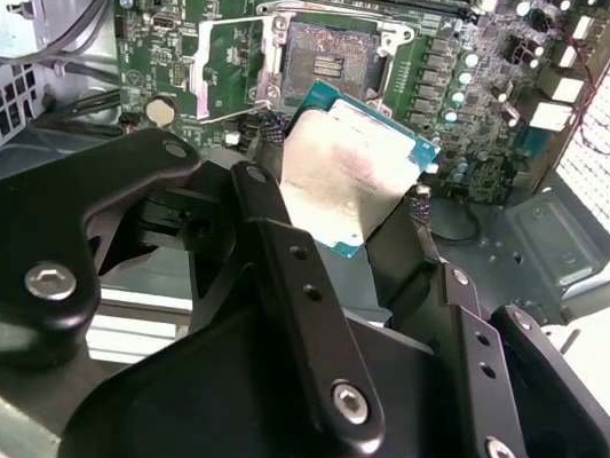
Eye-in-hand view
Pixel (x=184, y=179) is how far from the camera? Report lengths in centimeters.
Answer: 10.1 cm.
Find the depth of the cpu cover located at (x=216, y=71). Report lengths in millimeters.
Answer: 308 mm.
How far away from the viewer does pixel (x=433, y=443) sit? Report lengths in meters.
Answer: 0.072 m.
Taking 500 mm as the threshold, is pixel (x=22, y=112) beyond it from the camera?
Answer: No.
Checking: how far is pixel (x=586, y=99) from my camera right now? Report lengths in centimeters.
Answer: 28.1 cm.
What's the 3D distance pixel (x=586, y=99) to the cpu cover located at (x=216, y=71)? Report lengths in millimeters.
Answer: 240 mm.
